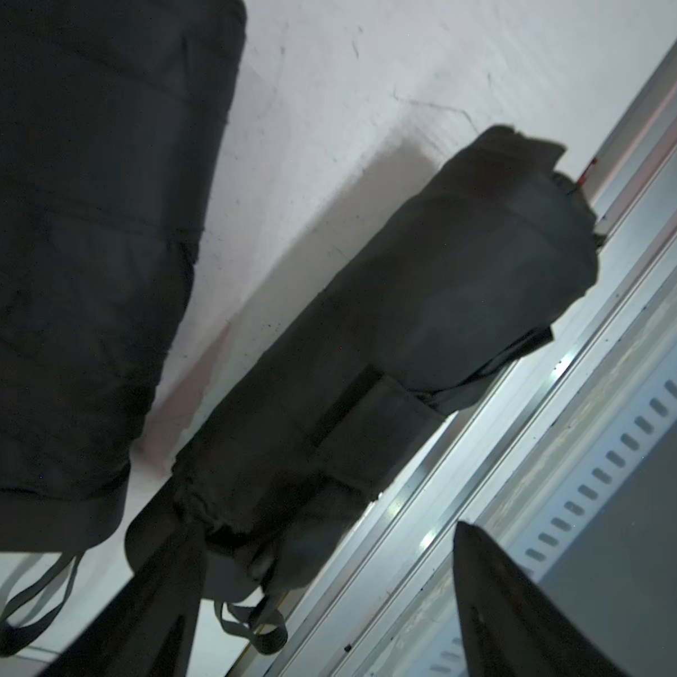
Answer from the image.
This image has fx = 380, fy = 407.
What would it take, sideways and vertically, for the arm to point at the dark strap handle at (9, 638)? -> Relative to where the gripper currently aims, the dark strap handle at (9, 638) lies 0.122 m left and 0.076 m down.
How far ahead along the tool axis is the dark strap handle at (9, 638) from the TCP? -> Projected onto the approach axis, the distance from the fingertips to the dark strap handle at (9, 638) comes to 0.018 m.
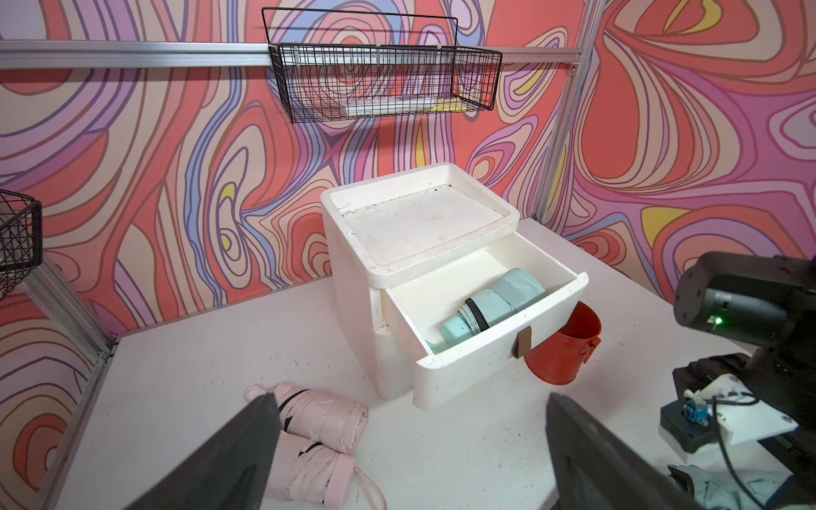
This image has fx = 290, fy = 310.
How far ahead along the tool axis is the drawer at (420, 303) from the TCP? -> Projected onto the approach axis, the distance from the fingertips to the drawer comes to 0.277 m.
